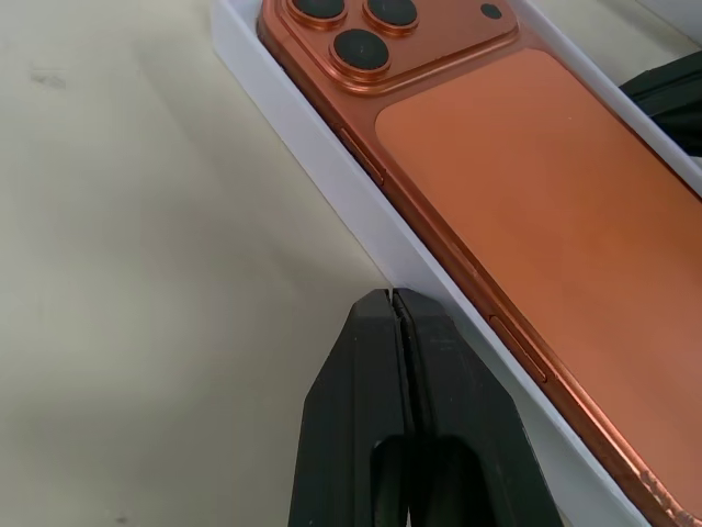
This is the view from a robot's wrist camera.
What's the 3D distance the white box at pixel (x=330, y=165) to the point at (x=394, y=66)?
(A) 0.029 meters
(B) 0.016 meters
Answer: (A)
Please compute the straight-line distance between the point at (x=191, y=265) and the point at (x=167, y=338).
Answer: 0.017 meters
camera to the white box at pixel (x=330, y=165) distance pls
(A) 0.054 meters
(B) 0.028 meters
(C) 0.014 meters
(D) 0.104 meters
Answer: (D)
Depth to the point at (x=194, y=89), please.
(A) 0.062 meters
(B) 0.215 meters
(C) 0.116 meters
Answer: (C)
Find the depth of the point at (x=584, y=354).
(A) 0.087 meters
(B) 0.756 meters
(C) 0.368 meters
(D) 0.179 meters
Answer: (A)
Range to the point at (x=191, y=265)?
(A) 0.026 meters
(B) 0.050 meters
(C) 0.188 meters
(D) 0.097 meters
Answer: (D)
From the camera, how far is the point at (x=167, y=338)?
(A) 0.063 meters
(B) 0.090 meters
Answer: (B)
